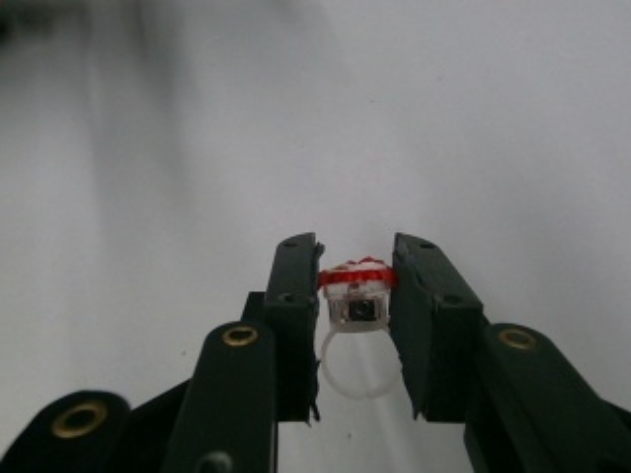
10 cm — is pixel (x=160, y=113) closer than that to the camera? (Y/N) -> N
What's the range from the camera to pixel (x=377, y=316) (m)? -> 0.09 m from the camera.
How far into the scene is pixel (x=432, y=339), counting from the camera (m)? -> 0.07 m from the camera.
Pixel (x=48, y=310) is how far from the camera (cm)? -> It's 17 cm away.
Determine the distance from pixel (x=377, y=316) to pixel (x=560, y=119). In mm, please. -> That's roughly 137 mm.
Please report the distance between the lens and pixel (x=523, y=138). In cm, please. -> That's 17 cm.
